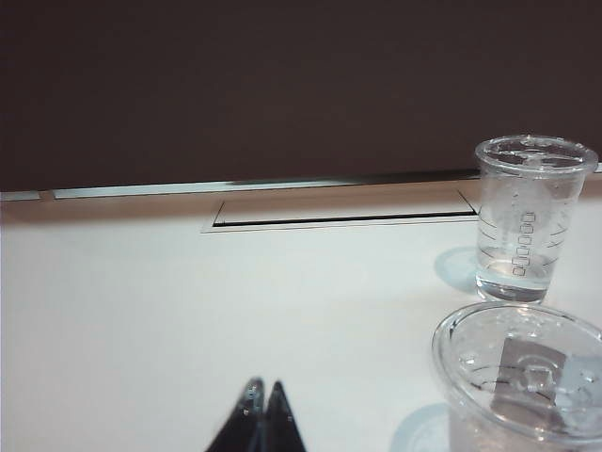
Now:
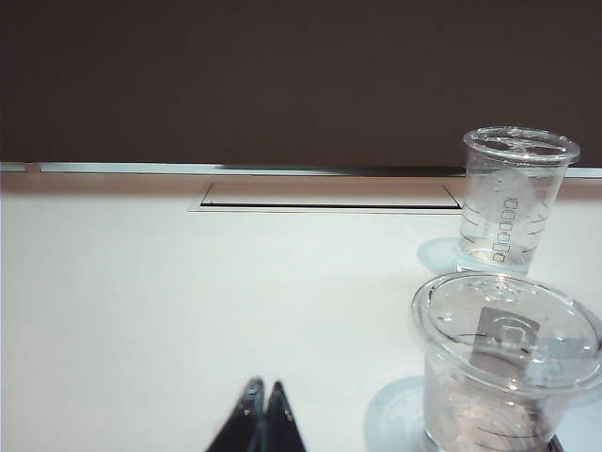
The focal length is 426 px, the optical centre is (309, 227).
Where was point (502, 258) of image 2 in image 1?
[523, 271]
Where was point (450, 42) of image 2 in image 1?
[456, 46]
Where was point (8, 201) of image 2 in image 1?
[25, 232]
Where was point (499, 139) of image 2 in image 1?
[512, 153]
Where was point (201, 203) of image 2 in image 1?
[213, 224]
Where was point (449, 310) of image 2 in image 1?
[471, 350]
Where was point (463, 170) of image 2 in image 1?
[477, 174]
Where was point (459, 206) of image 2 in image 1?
[475, 212]
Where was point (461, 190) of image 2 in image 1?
[476, 195]
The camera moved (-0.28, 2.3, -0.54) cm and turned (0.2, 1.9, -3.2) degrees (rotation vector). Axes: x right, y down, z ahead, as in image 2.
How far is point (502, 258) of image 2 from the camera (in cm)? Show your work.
Same point in image 1: (523, 271)
Lens distortion: small
Without the rotation = (523, 271) rotated by (-0.2, -1.9, 3.2) degrees = (503, 283)
Disparity in y = 283 - 258 = 25 px
Pixels from centre = 283 - 227 = 56 px
Depth = (focal length × move down - pixels from centre × move ahead) / disparity = (426 × 2.3 - 56 × (-0.54)) / 25 = (979.8 - (-30.24)) / 25 = 1010.04 / 25 = 40.4 cm
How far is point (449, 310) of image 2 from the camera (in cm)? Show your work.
Same point in image 1: (471, 350)
Lens distortion: small
Without the rotation = (471, 350) rotated by (-0.2, -1.9, 3.2) degrees = (448, 359)
Disparity in y = 359 - 310 = 49 px
Pixels from centre = 359 - 227 = 132 px
Depth = (focal length × move down - pixels from centre × move ahead) / disparity = (426 × 2.3 - 132 × (-0.54)) / 49 = (979.8 - (-71.28)) / 49 = 1051.08 / 49 = 21.5 cm
